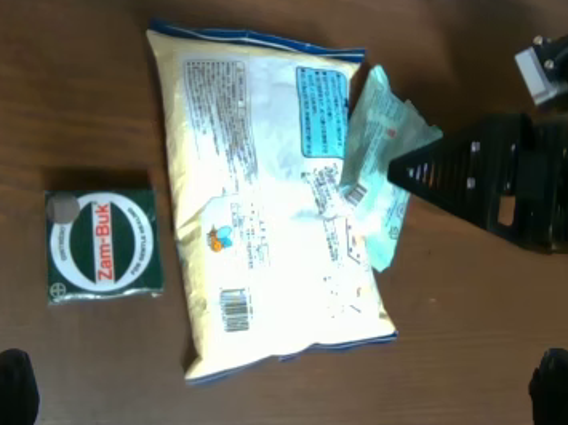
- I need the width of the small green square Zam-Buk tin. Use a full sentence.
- For the small green square Zam-Buk tin, the width is 5.8 cm.
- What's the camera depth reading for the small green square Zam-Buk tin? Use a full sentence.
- The small green square Zam-Buk tin has a depth from the camera of 29.4 cm.
